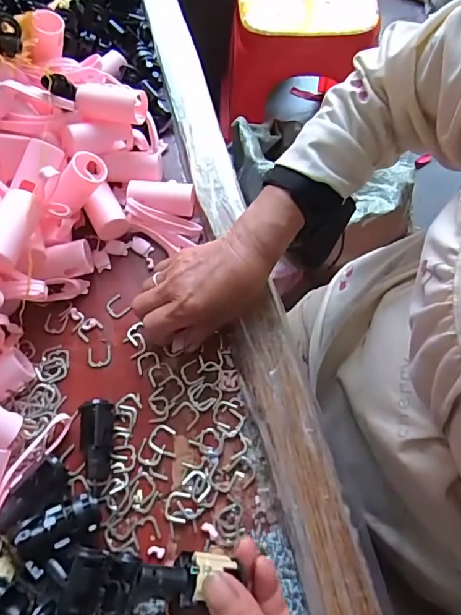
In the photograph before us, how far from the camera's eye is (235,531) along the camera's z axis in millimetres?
350

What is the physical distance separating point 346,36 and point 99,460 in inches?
33.22

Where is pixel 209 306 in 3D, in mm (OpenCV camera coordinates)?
(-16, -5, 351)

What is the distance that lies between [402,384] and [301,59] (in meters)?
0.769

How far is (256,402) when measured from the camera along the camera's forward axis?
0.371 metres

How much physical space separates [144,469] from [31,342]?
147mm

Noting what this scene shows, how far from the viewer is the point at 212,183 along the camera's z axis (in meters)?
0.441

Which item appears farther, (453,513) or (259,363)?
(259,363)

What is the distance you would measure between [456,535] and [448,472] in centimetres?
4.1

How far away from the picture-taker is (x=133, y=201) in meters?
0.411

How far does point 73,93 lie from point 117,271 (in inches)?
6.77

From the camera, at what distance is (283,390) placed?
0.370m

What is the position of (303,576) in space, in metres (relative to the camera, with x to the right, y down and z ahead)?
(0.049, 0.174, 0.334)

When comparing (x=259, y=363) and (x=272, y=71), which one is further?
(x=272, y=71)

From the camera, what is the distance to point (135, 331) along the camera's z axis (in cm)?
40.2

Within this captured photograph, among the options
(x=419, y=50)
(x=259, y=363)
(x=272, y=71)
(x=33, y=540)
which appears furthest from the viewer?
(x=272, y=71)

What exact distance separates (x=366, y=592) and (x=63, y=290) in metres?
0.324

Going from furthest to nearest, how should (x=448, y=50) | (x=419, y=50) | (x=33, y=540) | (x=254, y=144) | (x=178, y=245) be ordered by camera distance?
1. (x=254, y=144)
2. (x=178, y=245)
3. (x=33, y=540)
4. (x=419, y=50)
5. (x=448, y=50)

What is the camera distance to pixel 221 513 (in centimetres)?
35.3

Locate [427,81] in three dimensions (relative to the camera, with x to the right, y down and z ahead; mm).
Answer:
(135, -158, 292)

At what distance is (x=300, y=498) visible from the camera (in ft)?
1.121

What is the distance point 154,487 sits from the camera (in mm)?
360

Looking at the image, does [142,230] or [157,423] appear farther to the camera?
[142,230]
